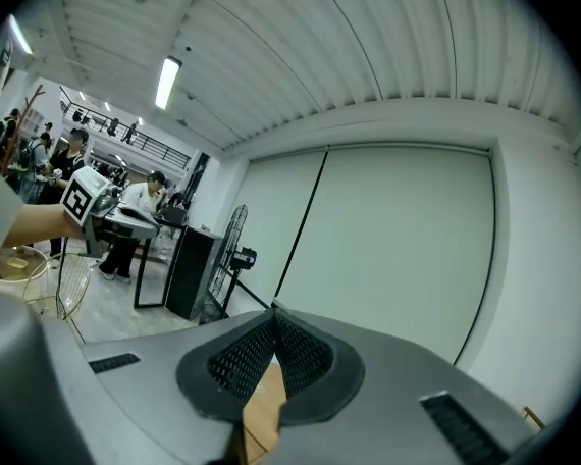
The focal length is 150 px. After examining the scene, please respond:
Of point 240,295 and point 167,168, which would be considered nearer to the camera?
point 240,295

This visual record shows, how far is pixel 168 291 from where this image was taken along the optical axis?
1.385 metres

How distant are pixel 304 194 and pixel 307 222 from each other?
374mm

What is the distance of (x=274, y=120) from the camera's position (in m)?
1.992

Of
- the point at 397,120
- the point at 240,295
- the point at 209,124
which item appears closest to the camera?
the point at 397,120

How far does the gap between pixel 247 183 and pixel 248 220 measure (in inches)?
32.13

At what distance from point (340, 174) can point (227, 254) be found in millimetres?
1369

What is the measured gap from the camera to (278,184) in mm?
2139

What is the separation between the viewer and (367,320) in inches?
41.96

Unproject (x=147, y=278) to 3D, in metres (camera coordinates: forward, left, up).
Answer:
(1.174, 1.467, -0.477)

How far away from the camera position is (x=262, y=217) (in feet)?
7.008

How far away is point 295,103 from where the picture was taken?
1583 millimetres

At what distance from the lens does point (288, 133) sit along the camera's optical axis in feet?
6.316

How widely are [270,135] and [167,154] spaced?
6.651 meters

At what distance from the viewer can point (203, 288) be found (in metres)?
1.537

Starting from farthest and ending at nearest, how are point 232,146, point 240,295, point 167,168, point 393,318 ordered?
point 167,168
point 232,146
point 240,295
point 393,318

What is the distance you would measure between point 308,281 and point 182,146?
26.553 feet

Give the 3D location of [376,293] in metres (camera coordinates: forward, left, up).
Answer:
(1.095, -0.684, -0.471)

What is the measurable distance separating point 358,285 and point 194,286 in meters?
1.626

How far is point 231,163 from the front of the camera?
293.9 cm

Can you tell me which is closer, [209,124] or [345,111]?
[345,111]

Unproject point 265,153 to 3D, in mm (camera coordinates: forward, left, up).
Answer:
(2436, 408, 1344)
